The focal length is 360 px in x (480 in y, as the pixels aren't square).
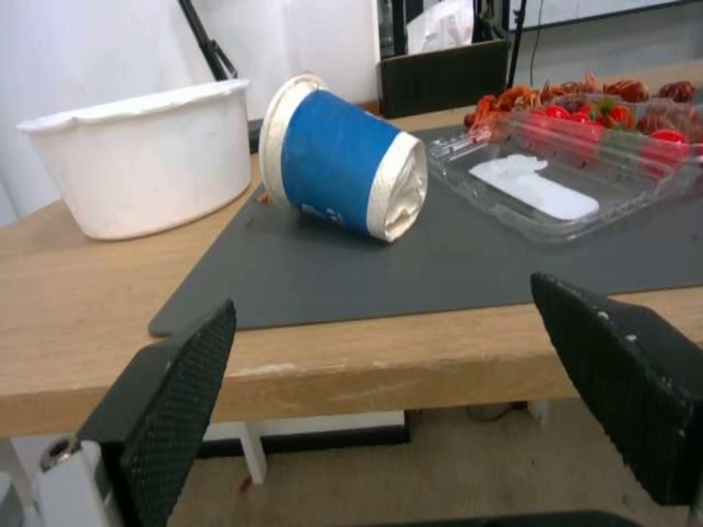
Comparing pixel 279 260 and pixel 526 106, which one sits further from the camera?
pixel 526 106

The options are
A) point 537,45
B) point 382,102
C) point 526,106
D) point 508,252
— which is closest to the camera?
point 508,252

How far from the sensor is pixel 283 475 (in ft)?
3.40

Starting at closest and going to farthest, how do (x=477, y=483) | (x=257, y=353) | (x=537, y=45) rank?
(x=257, y=353), (x=477, y=483), (x=537, y=45)

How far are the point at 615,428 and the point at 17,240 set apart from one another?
1.796 feet

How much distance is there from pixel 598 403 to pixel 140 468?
10.5 cm

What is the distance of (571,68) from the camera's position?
2.40 m

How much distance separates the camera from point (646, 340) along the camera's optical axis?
0.254 ft

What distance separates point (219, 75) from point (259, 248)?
1.424ft

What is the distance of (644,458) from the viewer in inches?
2.92

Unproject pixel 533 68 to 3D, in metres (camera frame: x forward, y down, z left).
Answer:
(2.401, -1.024, -1.263)

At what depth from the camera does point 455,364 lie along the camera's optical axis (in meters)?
0.16

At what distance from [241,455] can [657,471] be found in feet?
3.96

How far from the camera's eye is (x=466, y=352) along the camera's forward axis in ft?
0.54

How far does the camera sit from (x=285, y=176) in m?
0.28

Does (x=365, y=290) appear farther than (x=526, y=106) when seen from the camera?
No

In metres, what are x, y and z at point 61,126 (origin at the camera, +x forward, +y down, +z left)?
(0.295, -0.089, 0.239)

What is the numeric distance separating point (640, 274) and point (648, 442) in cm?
14.8

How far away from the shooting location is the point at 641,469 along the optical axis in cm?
7.5

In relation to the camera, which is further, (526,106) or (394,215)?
(526,106)

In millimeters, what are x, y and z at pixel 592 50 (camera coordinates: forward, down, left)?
(2347, -1097, -1636)

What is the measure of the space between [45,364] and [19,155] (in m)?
0.86

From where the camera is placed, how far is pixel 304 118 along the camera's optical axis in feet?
0.88
